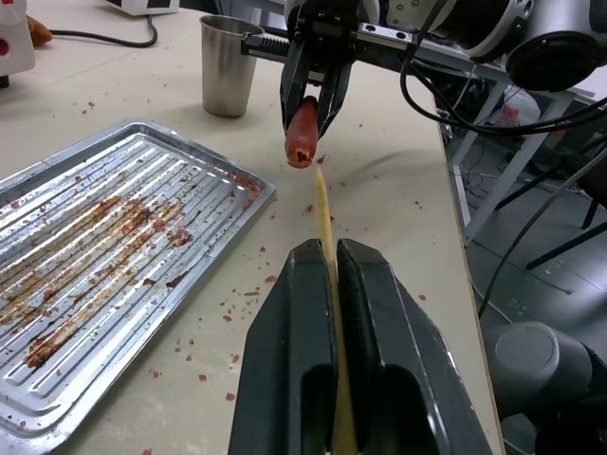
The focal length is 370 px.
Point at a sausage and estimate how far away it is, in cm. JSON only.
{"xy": [302, 133], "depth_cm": 19.0}
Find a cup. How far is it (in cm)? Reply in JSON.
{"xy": [229, 70], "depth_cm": 36.1}
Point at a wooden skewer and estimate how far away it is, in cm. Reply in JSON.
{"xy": [344, 436], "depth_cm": 6.5}
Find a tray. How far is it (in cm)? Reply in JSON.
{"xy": [115, 225], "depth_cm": 23.4}
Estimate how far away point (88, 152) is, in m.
0.279
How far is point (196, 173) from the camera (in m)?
0.293
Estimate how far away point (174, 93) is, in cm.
41.1
